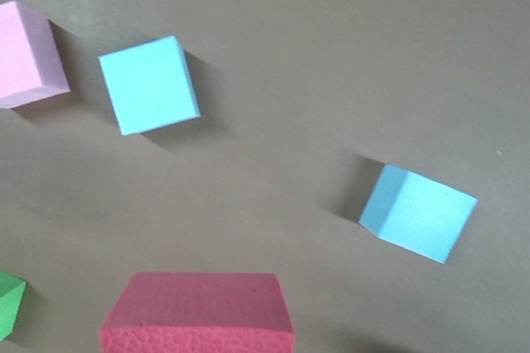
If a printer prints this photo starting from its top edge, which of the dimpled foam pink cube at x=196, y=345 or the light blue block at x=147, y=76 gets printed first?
The light blue block

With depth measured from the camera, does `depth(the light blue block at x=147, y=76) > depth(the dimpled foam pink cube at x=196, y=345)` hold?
Yes

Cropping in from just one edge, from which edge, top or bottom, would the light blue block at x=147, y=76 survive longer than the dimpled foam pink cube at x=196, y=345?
Bottom

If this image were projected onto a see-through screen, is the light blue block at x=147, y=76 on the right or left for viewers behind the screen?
Right

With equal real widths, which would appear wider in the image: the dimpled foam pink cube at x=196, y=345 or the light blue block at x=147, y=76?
The dimpled foam pink cube

